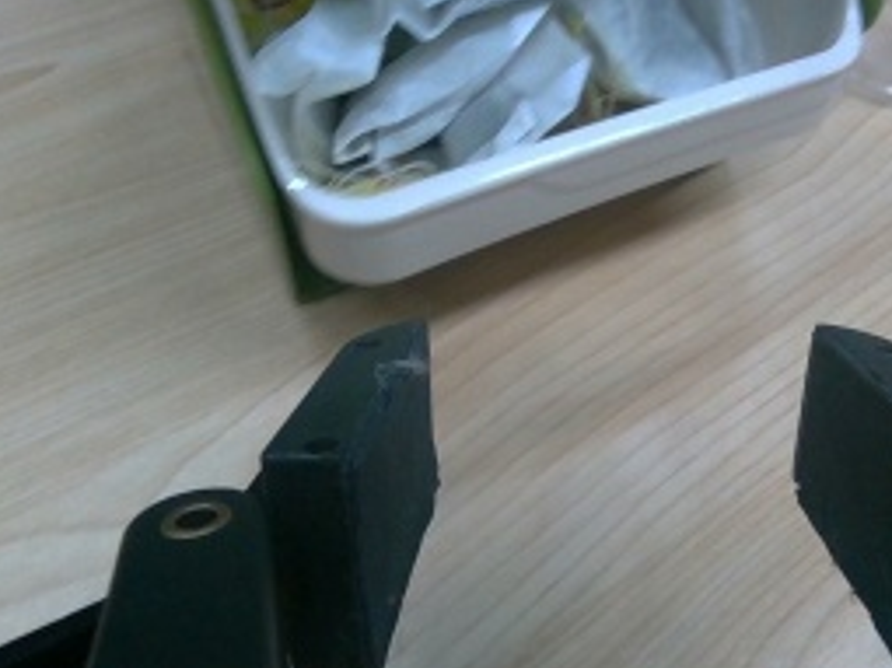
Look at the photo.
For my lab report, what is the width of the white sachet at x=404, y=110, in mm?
around 15 millimetres
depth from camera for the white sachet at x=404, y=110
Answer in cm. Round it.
around 17 centimetres
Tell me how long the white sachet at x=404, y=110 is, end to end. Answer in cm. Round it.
around 5 centimetres
